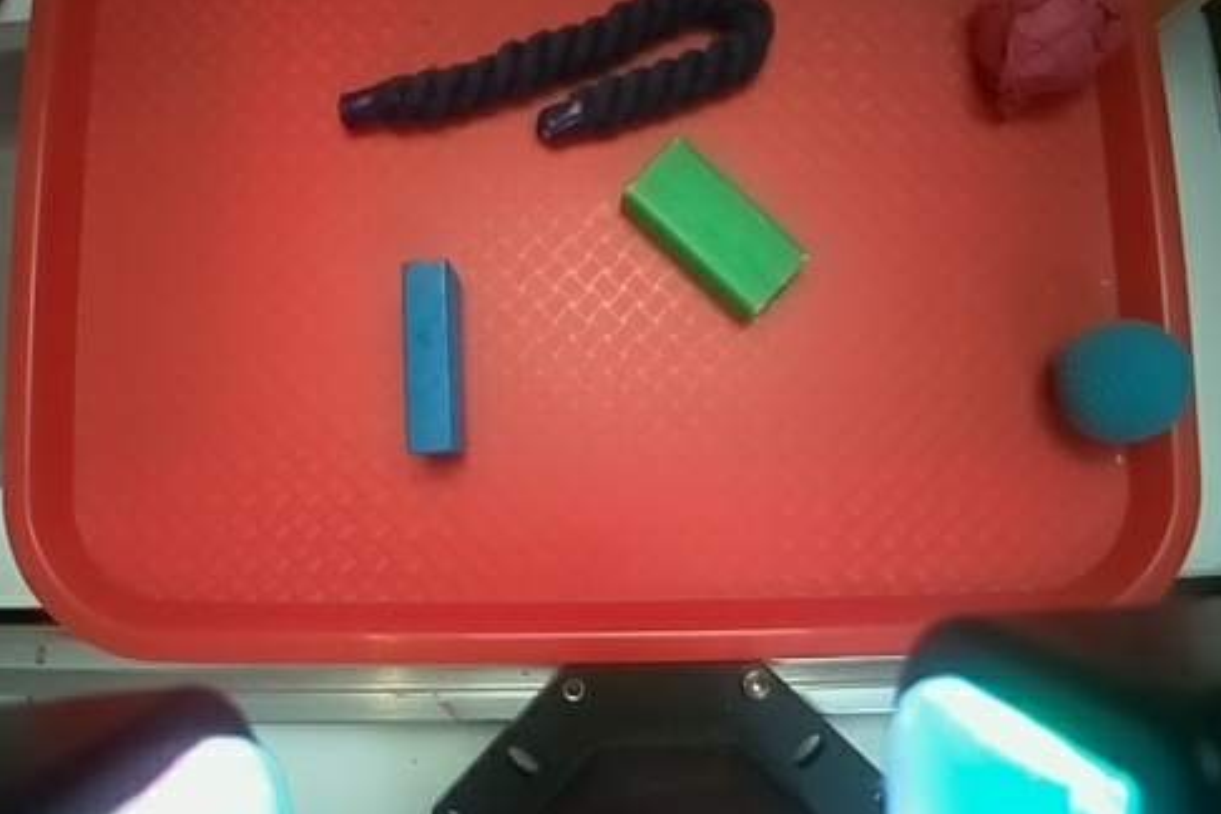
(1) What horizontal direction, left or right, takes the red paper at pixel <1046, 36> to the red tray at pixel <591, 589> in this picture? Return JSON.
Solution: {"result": "left"}
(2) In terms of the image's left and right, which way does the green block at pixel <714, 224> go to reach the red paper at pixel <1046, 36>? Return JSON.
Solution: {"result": "right"}
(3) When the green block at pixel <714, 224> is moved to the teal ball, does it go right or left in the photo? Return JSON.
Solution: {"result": "right"}
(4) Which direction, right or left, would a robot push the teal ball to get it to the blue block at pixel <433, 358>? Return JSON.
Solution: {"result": "left"}
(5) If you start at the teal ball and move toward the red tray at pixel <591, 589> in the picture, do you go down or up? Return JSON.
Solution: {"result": "down"}
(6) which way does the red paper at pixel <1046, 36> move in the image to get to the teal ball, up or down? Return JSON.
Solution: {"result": "down"}
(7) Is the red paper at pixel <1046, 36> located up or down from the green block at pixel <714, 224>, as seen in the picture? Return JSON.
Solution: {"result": "up"}
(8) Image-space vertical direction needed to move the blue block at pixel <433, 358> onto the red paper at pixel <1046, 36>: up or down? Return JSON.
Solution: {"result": "up"}
